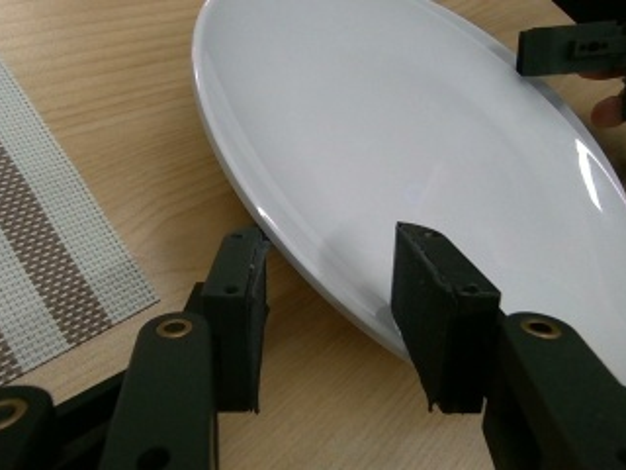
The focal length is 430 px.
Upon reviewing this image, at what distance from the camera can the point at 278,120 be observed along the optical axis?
0.464ft

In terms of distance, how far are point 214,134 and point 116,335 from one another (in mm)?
61

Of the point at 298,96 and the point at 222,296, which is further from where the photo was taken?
the point at 298,96

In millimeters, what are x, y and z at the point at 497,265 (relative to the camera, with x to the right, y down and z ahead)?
(73, 12, 171)

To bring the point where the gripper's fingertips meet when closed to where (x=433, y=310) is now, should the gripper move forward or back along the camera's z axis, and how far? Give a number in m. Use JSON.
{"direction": "back", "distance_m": 0.035}

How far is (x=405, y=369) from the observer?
0.146 m

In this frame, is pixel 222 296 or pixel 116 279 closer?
pixel 222 296

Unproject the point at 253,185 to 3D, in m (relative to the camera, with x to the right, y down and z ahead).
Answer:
(-0.014, -0.012, 0.100)

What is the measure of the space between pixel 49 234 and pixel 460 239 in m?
0.143

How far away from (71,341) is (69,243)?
2.9 centimetres

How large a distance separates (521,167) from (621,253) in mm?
59

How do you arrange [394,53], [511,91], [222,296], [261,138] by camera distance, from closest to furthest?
[222,296], [261,138], [394,53], [511,91]

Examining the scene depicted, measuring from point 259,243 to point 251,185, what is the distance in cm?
1.6

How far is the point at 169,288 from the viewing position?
4.91 inches

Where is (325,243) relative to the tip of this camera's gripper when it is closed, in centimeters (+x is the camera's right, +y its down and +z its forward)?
(-0.1, -0.5, 0.3)

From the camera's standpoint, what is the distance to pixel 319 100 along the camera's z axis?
6.53 inches

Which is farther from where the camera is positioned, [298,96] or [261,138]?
[298,96]

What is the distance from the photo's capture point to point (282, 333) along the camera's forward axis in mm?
134

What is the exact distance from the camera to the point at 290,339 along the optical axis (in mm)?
134

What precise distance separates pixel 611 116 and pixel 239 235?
256 mm

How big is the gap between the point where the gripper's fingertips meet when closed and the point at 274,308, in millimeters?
33

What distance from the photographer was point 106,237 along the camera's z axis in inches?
4.87

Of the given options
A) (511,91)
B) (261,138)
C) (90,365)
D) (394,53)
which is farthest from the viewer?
(511,91)

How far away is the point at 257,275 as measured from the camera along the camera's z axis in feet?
0.268

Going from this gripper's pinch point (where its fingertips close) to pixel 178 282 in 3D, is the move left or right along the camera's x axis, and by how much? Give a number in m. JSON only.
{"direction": "left", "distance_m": 0.045}

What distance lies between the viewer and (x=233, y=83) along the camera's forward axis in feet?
0.427

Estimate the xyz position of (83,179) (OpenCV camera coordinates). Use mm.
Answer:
(-72, -18, 130)
